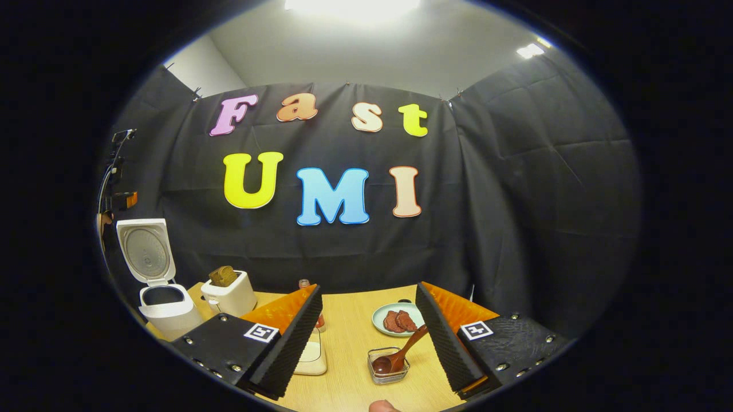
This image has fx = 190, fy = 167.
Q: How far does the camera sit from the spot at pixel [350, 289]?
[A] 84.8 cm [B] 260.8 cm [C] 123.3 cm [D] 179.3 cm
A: A
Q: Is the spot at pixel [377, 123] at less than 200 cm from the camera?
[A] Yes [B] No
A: A
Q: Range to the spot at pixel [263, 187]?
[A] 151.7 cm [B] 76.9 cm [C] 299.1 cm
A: B
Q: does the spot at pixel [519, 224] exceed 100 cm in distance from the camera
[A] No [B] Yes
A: A
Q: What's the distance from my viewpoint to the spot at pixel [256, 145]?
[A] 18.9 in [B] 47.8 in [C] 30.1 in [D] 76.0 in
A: C
